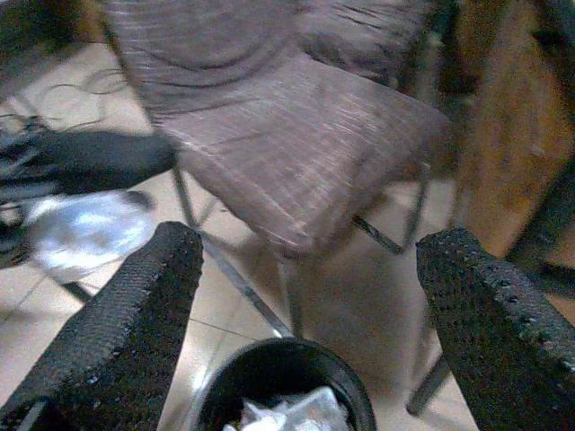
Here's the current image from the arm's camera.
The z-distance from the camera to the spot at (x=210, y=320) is 32.6 in.
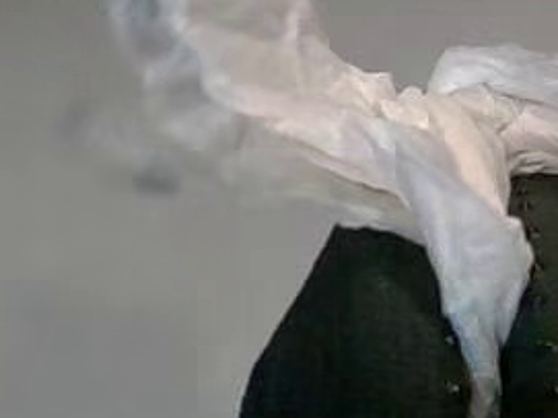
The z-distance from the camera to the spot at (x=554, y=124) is 3.4 in.
